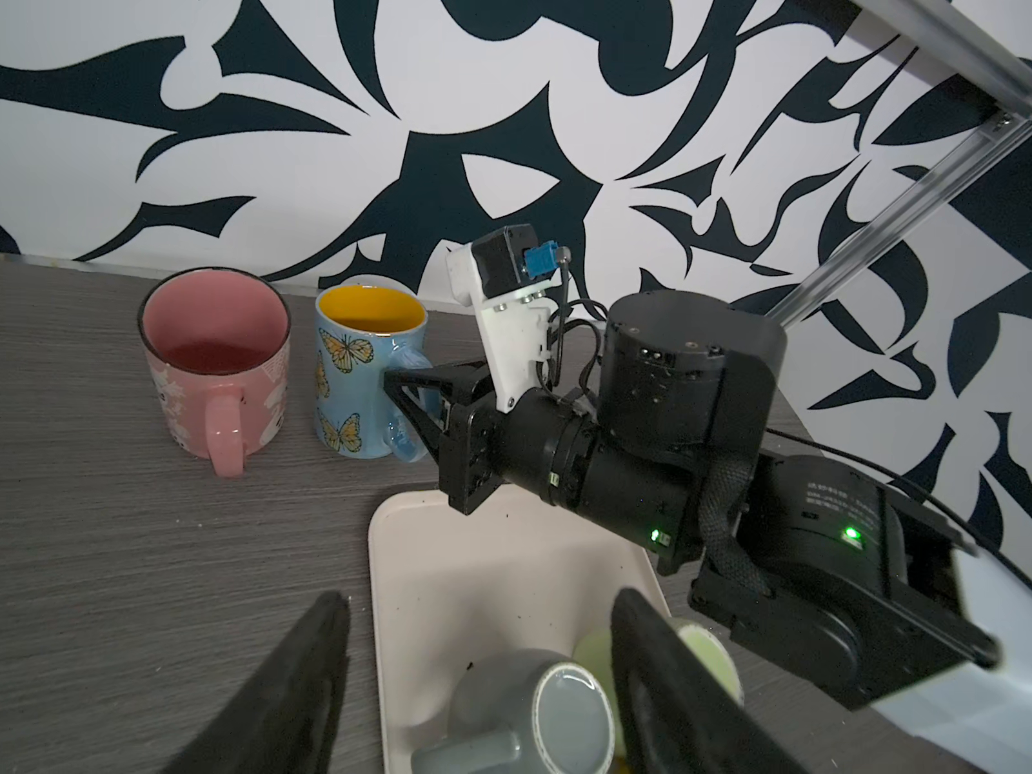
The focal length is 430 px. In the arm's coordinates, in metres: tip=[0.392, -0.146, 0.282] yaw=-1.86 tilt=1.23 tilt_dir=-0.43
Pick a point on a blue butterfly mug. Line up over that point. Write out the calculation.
Blue butterfly mug: at (365, 374)
Where the gripper would land: (326, 731)
Gap right in the image ≈ -0.026 m (measured in the arm's xy plane; from this camera angle, the point appears right of the landing spot)
Gap up in the image ≈ 0.172 m
Image right, in the arm's axes = (cos(yaw), sin(yaw)) = (cos(-1.86), sin(-1.86)) = (-0.285, -0.958)
Image up, in the arm's axes = (-sin(yaw), cos(yaw)) = (0.958, -0.285)
Move = gap right · image right + gap up · image up = -0.026 · (-0.285, -0.958) + 0.172 · (0.958, -0.285) = (0.172, -0.024) m
Target = tip + move = (0.392, -0.146) + (0.172, -0.024) = (0.564, -0.170) m
Length of the move = √(0.172² + (-0.024)²) = 0.174 m
Lined up before moving (within 0.02 m)? 0.174 ≥ 0.02, so no
